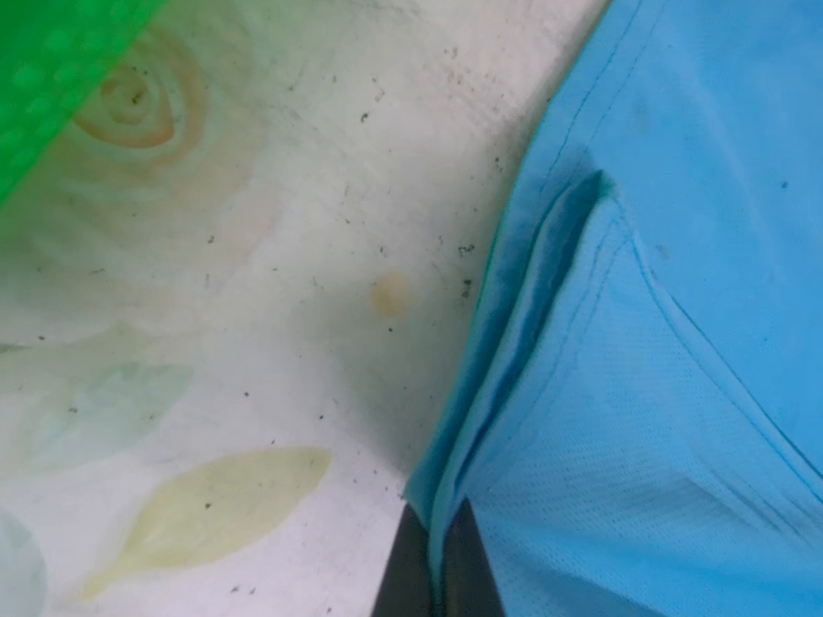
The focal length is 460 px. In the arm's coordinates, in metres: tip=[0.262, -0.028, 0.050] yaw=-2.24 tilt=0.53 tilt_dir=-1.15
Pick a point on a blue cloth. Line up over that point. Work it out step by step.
Blue cloth: pixel (769, 444)
Spot straight below the gripper: (395, 451)
Offset right in the image ≈ 0.129 m
Offset up in the image ≈ -0.007 m
Image right, in the arm's axes = (cos(yaw), sin(yaw)) = (cos(-2.24), sin(-2.24)) = (-0.620, -0.784)
Image up, in the arm's axes = (-sin(yaw), cos(yaw)) = (0.784, -0.620)
Move = offset right × image right + offset up × image up = 0.129 × (-0.620, -0.784) + (-0.007) × (0.784, -0.620) = (-0.085, -0.097) m
New position = tip + move = (0.262, -0.028) + (-0.085, -0.097) = (0.177, -0.125) m
Length of the move = √((-0.085)² + (-0.097)²) = 0.129 m
Already lined up (within 0.02 m)? 0.129 ≥ 0.02, so no
